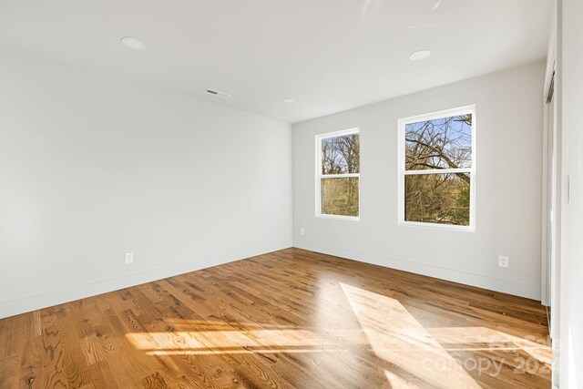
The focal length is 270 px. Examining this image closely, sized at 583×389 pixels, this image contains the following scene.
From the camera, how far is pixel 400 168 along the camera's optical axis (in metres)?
3.79

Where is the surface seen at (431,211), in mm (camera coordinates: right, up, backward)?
(1870, -232, -3582)

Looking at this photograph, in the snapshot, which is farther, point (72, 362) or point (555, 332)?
point (72, 362)

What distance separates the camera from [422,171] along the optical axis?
362cm

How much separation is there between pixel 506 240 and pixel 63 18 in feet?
14.9

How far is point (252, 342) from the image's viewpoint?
206 cm

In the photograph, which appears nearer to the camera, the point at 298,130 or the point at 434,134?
the point at 434,134

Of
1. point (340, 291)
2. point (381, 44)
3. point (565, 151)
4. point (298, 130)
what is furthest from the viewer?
point (298, 130)

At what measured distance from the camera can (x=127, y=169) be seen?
10.5ft

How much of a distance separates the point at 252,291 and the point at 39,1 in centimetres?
303

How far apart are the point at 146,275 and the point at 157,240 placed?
437mm

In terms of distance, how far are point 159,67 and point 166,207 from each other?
169 centimetres

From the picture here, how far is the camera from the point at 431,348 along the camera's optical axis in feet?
6.43

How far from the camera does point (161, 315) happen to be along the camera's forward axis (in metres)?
2.52

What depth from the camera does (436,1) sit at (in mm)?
1832

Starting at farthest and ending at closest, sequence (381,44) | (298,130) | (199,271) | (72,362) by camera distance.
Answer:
1. (298,130)
2. (199,271)
3. (381,44)
4. (72,362)

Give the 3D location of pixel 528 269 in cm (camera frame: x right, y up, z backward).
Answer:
(248, -78, -279)

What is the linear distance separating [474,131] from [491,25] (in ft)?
4.34

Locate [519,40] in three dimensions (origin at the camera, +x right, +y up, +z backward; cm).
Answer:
(198, 133, -232)

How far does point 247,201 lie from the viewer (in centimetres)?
454

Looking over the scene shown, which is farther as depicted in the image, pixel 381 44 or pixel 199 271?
pixel 199 271

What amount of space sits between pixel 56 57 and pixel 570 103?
153 inches

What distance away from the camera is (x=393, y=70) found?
289cm
